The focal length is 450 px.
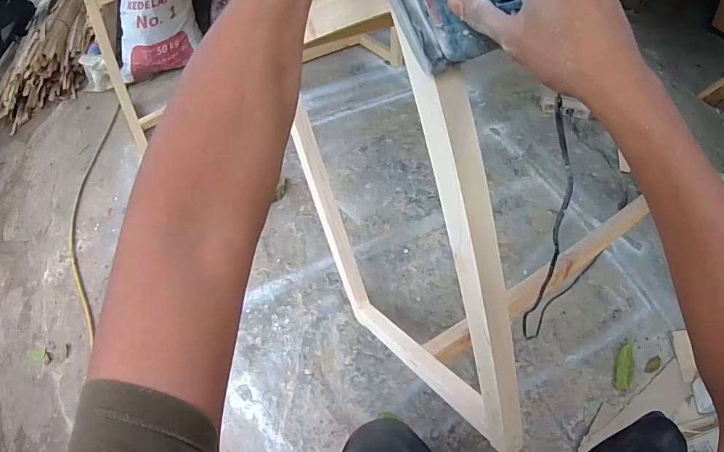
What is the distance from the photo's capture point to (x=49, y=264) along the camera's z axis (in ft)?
3.871

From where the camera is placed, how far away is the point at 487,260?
47.3 cm

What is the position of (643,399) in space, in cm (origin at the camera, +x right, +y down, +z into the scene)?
(70.6, 43.4, 89.9)

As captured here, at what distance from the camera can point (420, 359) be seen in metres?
0.816

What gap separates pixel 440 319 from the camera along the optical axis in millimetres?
1078

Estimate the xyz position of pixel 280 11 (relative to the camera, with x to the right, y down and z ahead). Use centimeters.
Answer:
(-5.7, -14.9, 28.2)

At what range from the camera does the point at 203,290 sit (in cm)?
22.4

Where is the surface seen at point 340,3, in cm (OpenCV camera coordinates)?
(-2.7, -26.1, 47.7)

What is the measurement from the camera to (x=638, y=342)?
99.6cm

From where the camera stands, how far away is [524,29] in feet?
0.847

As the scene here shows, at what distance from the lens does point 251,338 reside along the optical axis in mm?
1048

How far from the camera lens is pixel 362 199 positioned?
52.95 inches

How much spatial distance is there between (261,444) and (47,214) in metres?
1.170

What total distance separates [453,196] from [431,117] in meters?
0.085
